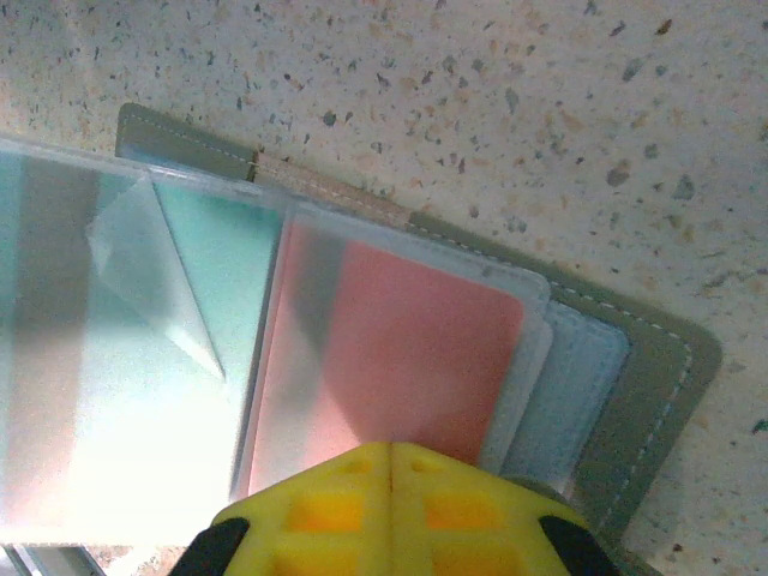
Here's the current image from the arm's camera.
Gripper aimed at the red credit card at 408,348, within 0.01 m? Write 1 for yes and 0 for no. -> 0
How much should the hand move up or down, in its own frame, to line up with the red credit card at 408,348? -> 0.024 m up
